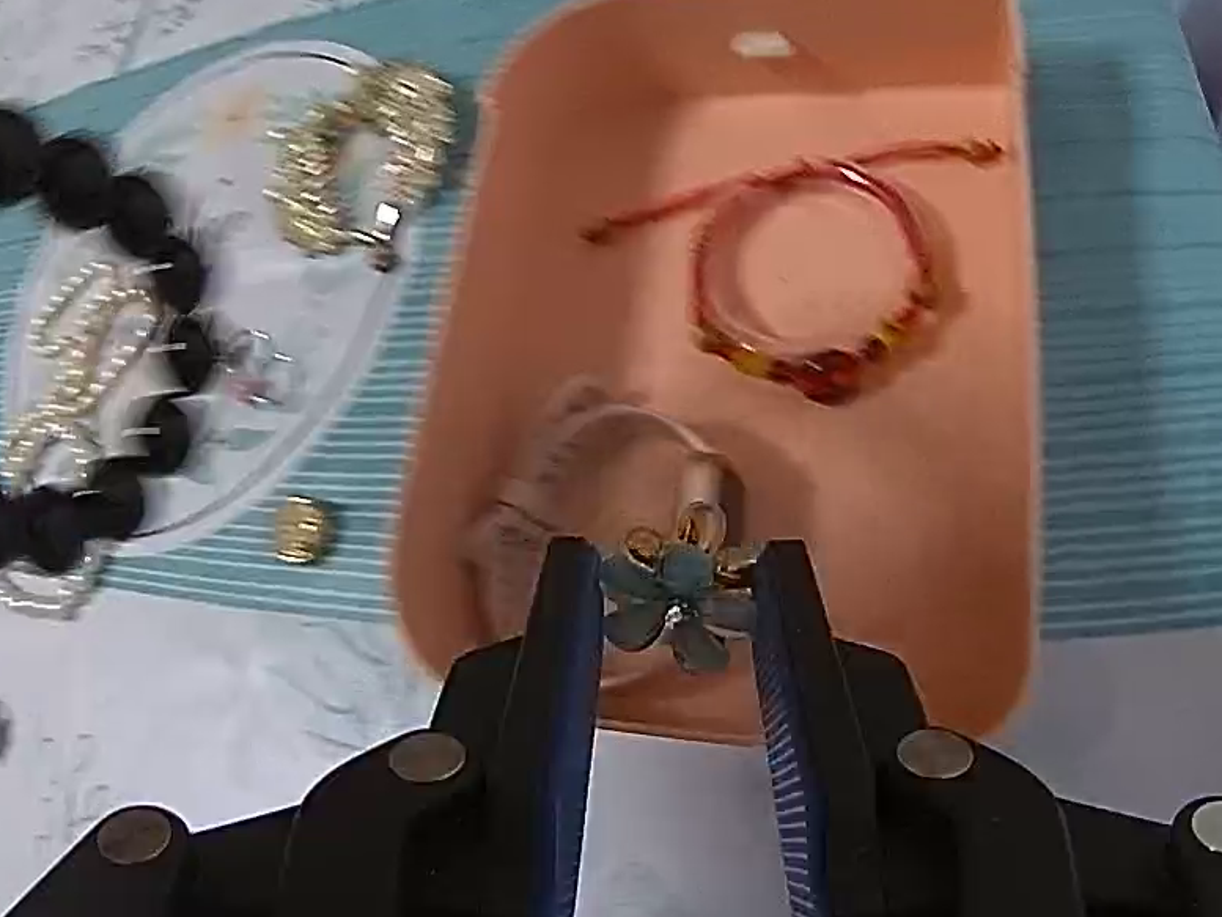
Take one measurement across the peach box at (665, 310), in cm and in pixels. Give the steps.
Physical size ≈ 14.0 cm
Endpoints: (450, 286), (1037, 353)
Apparent size = √((1037 - 450)² + (353 - 286)²) = 591 px
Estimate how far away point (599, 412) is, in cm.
24.0
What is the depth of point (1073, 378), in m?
0.215
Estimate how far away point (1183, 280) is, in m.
0.216
